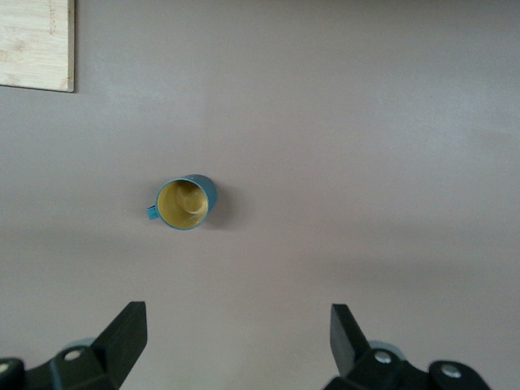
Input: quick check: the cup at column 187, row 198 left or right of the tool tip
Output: left
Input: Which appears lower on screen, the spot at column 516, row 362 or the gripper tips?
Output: the spot at column 516, row 362
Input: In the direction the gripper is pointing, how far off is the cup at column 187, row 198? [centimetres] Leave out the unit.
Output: 41.5
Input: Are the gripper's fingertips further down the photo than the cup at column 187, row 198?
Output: yes
